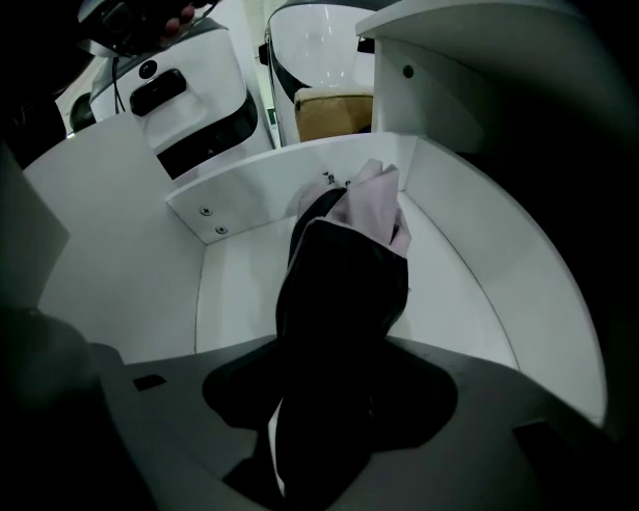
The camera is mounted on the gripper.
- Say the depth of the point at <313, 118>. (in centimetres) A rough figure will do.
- 23 centimetres
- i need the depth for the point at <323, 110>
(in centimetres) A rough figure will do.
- 23 centimetres
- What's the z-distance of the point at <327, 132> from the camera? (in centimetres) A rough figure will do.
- 25 centimetres
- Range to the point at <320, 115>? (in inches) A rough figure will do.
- 9 inches
